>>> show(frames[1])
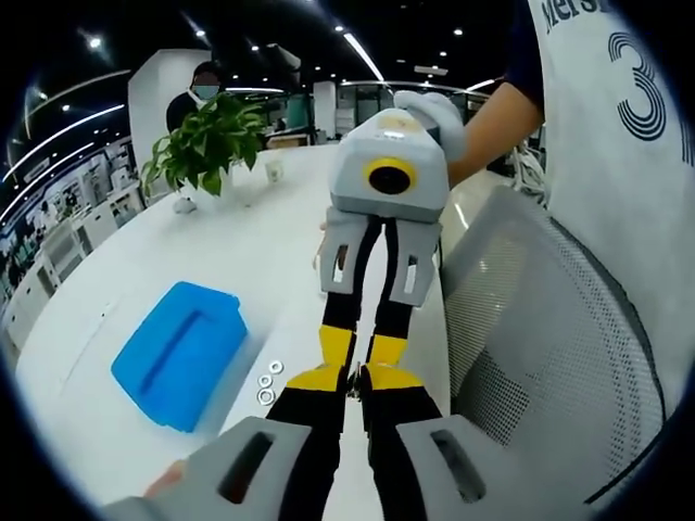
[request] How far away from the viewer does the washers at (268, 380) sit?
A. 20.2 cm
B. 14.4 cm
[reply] A.
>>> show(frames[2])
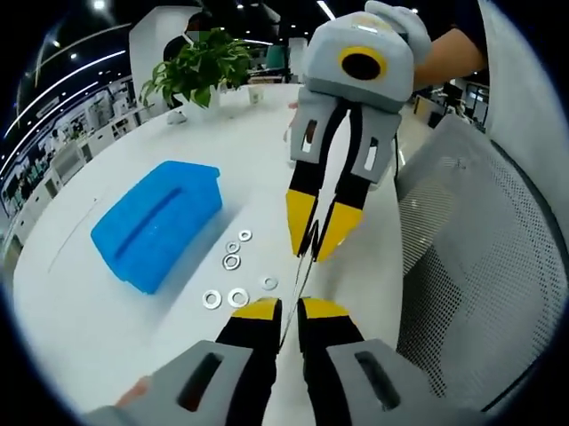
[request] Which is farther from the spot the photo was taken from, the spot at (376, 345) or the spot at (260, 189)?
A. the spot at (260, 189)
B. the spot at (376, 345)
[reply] A.
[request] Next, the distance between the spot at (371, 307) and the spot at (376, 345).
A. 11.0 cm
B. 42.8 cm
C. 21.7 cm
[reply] A.
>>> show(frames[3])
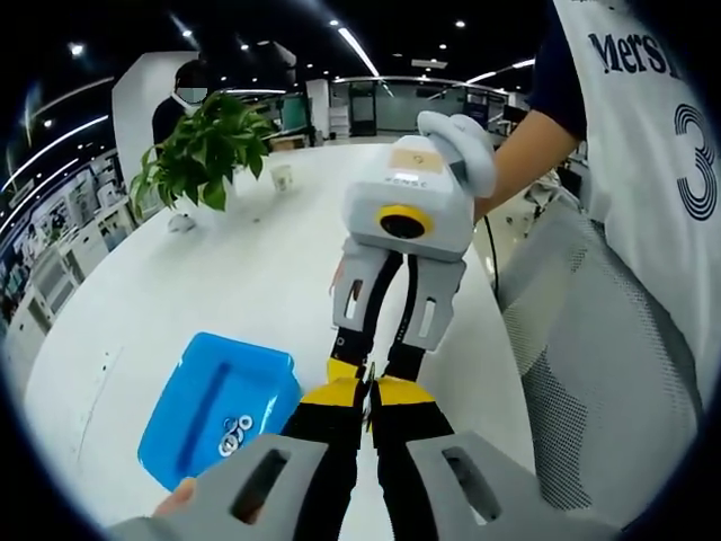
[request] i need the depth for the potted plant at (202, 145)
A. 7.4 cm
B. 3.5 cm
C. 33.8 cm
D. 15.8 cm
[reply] C.
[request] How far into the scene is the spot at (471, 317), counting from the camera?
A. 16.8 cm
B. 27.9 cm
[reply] B.
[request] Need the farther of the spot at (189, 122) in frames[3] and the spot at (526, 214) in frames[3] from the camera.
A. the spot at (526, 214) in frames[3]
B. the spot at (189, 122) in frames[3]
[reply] A.
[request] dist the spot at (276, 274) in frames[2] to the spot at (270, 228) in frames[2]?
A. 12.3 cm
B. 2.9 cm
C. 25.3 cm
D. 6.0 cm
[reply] D.
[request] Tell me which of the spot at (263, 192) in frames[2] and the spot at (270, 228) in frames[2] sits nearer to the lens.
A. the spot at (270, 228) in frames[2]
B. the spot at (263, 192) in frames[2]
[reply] A.
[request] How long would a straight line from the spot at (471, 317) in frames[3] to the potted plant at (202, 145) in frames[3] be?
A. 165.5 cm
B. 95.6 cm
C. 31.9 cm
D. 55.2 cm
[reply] D.
